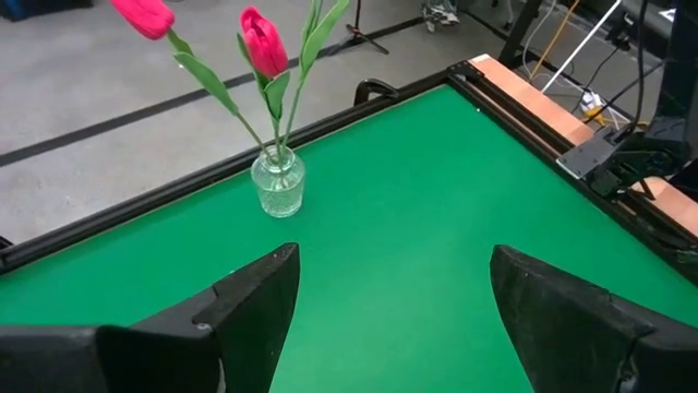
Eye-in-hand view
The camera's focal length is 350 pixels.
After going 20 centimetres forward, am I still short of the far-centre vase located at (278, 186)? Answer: Yes
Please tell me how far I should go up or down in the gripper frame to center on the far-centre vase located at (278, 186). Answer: Down by 8.6 centimetres
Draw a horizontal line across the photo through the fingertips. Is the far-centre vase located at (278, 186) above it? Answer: Yes
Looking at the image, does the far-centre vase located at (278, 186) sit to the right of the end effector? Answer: No
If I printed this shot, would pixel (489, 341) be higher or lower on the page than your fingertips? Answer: Lower
